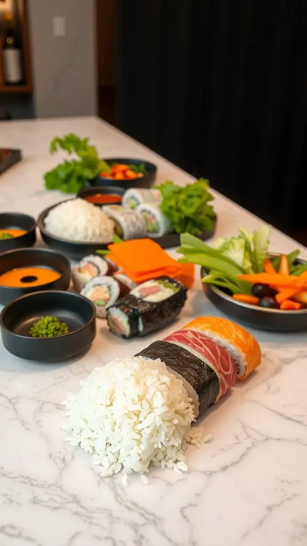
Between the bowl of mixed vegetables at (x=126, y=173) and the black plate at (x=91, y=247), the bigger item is the black plate.
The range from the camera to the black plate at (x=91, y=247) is one hundred thirteen centimetres.
